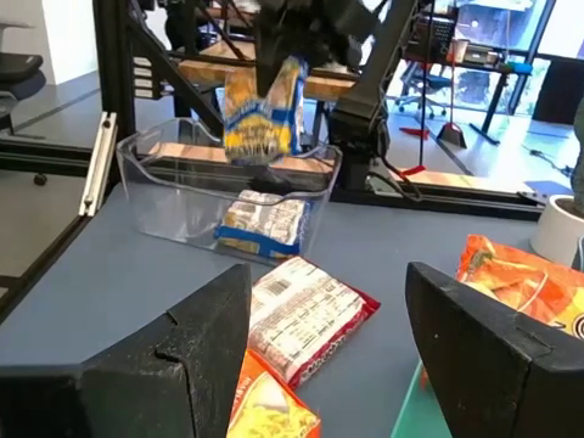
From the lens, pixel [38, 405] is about 0.035 m away.
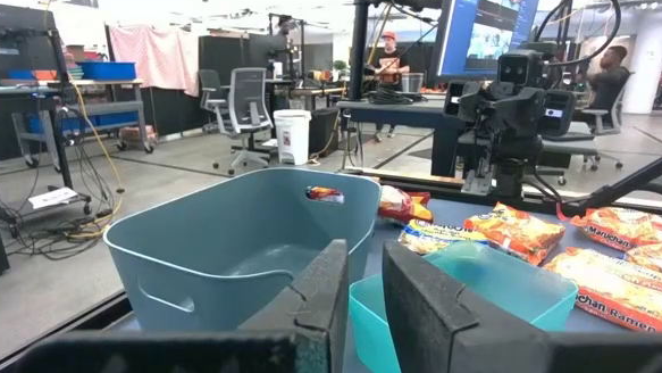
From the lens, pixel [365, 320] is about 0.301 m away.
